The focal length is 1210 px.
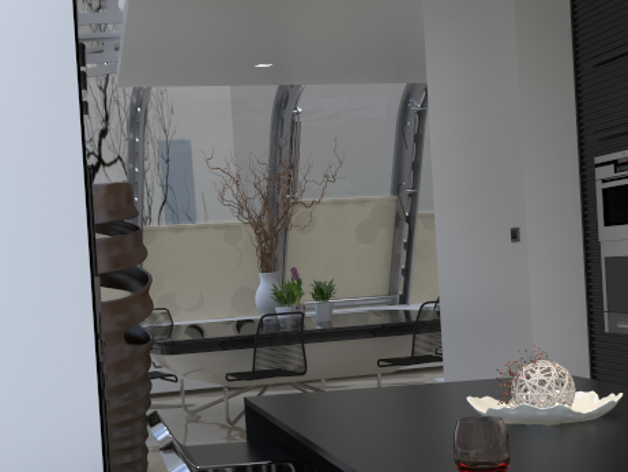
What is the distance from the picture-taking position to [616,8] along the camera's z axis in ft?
18.2

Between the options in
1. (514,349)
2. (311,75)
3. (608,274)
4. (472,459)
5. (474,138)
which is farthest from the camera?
(311,75)

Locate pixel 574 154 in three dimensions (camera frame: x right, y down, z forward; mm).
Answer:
(1230, -381, 5992)

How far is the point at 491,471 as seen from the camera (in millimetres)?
2086

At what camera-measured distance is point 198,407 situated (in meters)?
11.0

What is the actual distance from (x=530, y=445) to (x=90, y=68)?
8793 millimetres

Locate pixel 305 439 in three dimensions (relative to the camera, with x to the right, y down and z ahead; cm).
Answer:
(-2, 46, 273)

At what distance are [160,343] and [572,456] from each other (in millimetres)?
6446

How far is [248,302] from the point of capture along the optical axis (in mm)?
12907

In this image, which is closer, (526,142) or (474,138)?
(526,142)

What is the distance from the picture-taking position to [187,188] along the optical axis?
40.6 ft

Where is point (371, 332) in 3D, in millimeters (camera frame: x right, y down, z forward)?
(431, 735, 9305)

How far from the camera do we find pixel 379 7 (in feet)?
26.8

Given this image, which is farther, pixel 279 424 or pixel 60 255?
pixel 60 255

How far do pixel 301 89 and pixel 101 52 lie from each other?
2350 millimetres

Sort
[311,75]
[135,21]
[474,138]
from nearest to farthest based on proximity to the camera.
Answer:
[474,138], [135,21], [311,75]

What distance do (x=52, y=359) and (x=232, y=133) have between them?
8.56 metres

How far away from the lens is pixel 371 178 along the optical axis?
13238 mm

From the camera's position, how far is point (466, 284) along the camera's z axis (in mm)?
6865

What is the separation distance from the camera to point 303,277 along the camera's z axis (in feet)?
43.0

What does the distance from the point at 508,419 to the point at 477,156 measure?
3909mm

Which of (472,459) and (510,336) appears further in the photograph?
(510,336)

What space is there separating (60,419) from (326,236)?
9185 millimetres
